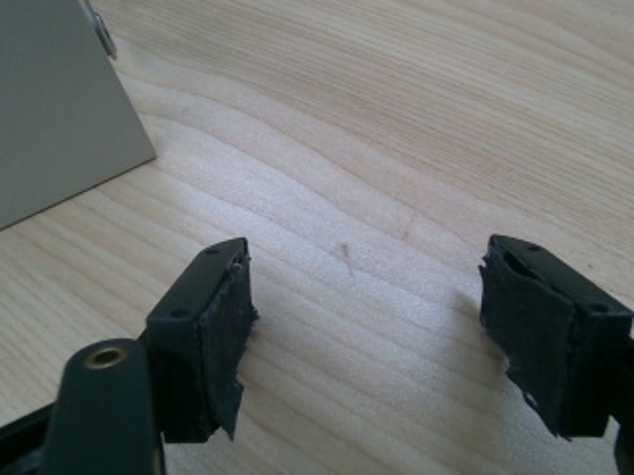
How far into the scene is the point at 54,28, counting from the camera (m)? Leave out the unit. 0.089
Give me the range from the camera to the point at 347,171. Answer in m. Leave out the unit. 0.132
depth from camera for the point at 393,111
Answer in m. Leave out the unit. 0.145
Checking: how far is the point at 127,127 from my camera right now (m)? Leave out the unit. 0.126
which is nearer, the point at 335,177 or the point at 369,436 point at 369,436
Could you estimate how far the point at 248,359 is from the camera (m)? Leave out the unit. 0.104
Any idea how far the point at 335,177 is from the point at 347,171 (m)? Leave out the unit. 0.004
If you measured straight from the point at 393,111 to the point at 54,28 with a ruler, what would you get (m)? Leave out the unit. 0.097
